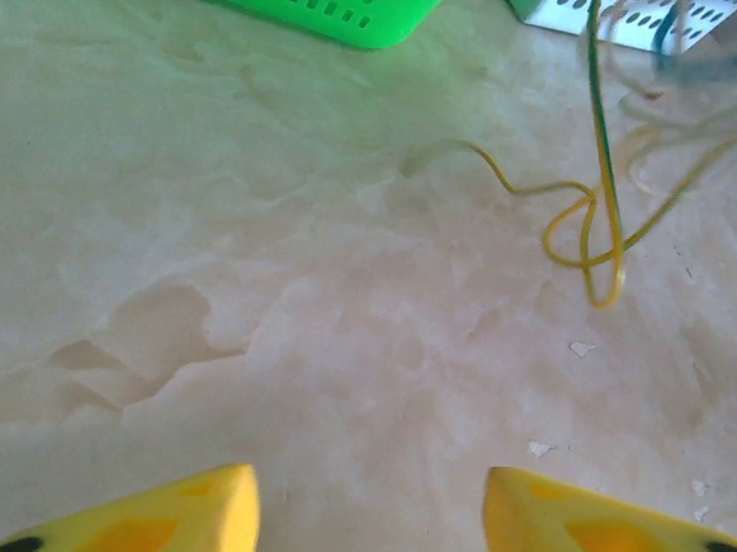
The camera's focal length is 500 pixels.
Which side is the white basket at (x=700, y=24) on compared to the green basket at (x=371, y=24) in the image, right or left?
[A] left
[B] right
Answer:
B
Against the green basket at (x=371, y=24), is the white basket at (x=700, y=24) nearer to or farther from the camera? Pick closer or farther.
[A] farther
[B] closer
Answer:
A
